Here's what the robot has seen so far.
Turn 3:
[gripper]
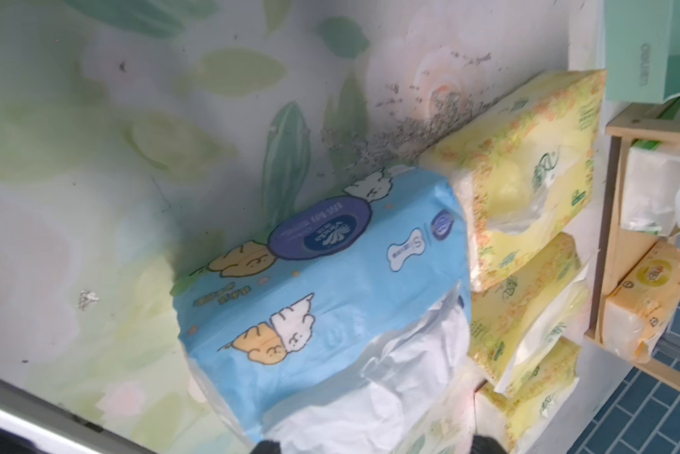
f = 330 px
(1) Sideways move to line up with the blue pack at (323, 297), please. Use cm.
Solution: left by 2.2
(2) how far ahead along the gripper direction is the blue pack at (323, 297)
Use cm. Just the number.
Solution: 5.6
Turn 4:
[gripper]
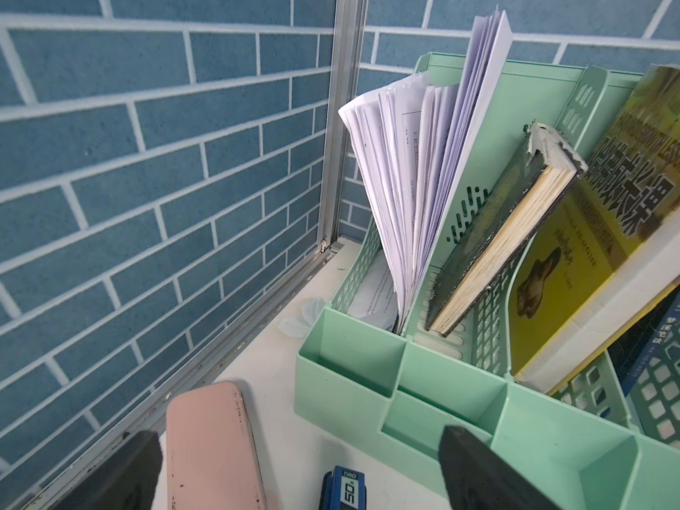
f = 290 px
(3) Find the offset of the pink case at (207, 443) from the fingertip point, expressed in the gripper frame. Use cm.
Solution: left by 8.1, then down by 15.9, then forward by 10.3
